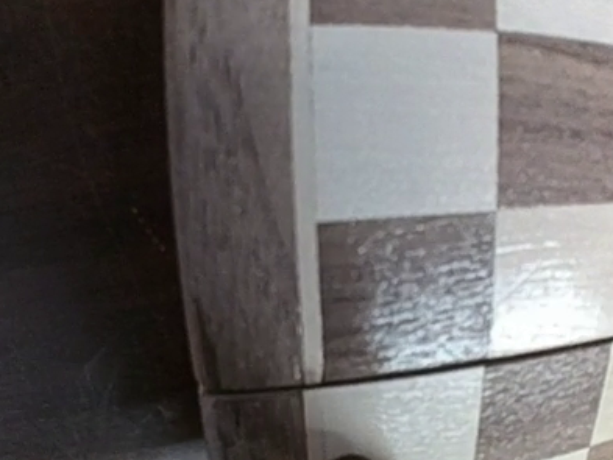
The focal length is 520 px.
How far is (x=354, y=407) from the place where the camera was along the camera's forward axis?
8.9 centimetres

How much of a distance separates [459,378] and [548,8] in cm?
6.8

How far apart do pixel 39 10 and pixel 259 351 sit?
7.9 centimetres

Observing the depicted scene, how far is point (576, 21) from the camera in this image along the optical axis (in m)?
0.079

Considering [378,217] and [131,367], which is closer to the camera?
[378,217]

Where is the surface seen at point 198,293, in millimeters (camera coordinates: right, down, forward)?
(-17, 10, 81)

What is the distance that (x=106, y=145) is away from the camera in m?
0.098

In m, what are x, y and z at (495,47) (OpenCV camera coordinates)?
(0.030, -0.030, 0.078)

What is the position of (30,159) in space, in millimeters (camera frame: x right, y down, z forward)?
(-56, -14, 97)

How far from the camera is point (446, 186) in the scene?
0.082 meters

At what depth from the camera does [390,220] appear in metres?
0.082

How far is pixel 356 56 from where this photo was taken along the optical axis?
0.250 ft

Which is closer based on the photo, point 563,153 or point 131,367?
point 563,153

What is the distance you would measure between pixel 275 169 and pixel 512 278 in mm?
46

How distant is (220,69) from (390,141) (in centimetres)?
2.8

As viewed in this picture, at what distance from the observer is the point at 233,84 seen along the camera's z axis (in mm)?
75

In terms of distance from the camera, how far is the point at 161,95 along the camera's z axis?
98mm

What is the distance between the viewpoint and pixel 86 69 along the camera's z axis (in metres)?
0.094

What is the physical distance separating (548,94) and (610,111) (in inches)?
0.57

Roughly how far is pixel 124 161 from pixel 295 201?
4.1cm

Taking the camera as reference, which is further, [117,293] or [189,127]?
[117,293]
